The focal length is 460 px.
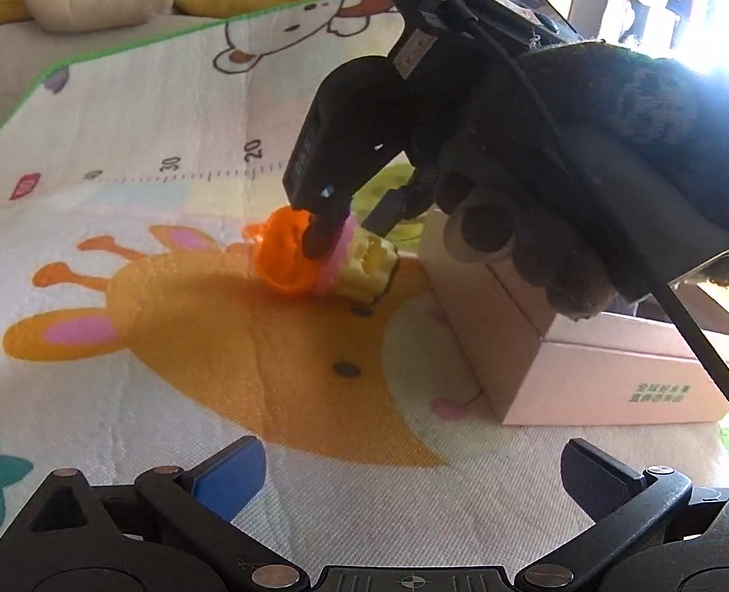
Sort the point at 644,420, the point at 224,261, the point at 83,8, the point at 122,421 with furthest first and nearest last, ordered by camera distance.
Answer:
the point at 83,8 → the point at 224,261 → the point at 644,420 → the point at 122,421

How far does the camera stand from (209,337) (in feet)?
0.72

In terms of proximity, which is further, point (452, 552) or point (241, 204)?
point (241, 204)

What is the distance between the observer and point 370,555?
5.41 inches

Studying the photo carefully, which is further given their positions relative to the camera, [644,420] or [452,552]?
[644,420]

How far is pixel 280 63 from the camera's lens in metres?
0.53

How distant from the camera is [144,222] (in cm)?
31.4

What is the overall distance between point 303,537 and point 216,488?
0.183ft

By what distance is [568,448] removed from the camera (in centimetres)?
11.7

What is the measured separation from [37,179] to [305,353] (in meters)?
0.48

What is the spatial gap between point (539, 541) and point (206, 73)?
61.7cm

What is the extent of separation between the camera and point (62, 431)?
0.470 ft

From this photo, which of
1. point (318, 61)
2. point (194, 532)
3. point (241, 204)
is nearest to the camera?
point (194, 532)

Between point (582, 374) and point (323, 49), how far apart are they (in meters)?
0.49

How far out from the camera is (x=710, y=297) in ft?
0.91

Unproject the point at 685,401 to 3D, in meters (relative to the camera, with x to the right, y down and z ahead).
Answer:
(0.193, 0.061, 0.226)

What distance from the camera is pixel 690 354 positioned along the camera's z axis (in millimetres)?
207

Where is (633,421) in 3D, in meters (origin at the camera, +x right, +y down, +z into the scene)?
(0.152, 0.070, 0.224)

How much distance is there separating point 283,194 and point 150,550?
0.42 meters

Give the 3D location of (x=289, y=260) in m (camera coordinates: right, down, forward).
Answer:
(-0.043, -0.020, 0.262)

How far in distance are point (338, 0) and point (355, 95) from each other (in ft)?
1.69

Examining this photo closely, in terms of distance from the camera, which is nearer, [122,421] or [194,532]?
[194,532]

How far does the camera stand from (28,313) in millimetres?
192
